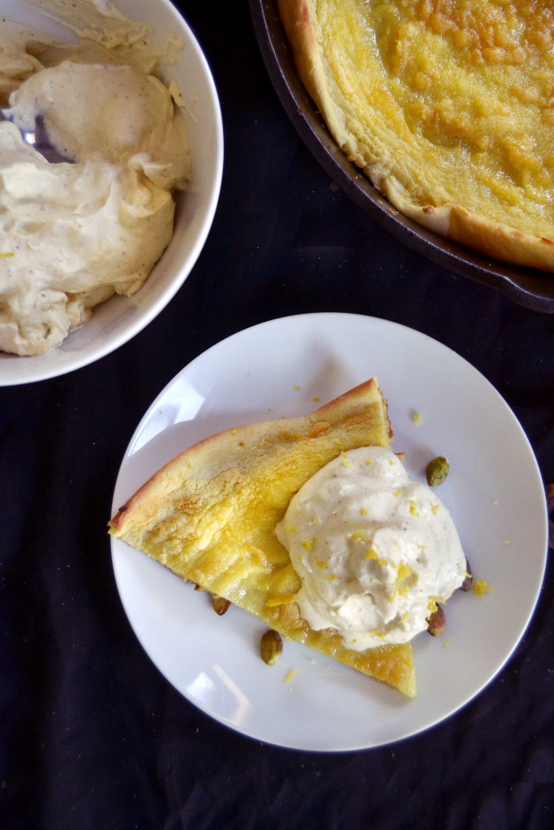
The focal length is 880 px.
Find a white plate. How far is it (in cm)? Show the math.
Location: (468, 493)
Edge pixels: (285, 746), (401, 327)
Size in pixels = sqrt((401 - 285)^2 + (746 - 327)^2) = 435 px
Physical size ≈ 19.6 cm
Distance from the camera = focal length * physical size / size in pixels = 880 * 19.6 / 435 = 39.7 cm
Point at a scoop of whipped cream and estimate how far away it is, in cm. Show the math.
Location: (371, 549)
Edge pixels: (342, 455), (397, 643)
Size in pixels = sqrt((397 - 342)^2 + (643 - 455)^2) = 196 px
Physical size ≈ 8.3 cm
Distance from the camera = focal length * physical size / size in pixels = 880 * 8.3 / 196 = 37.3 cm
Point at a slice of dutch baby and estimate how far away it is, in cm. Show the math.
Location: (246, 512)
Edge pixels: (209, 438), (409, 696)
Size in pixels = sqrt((409 - 209)^2 + (696 - 438)^2) = 326 px
Physical size ≈ 14.3 cm
Distance from the camera = focal length * physical size / size in pixels = 880 * 14.3 / 326 = 38.6 cm
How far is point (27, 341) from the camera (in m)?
0.33
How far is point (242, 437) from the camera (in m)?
0.39
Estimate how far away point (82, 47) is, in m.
0.34
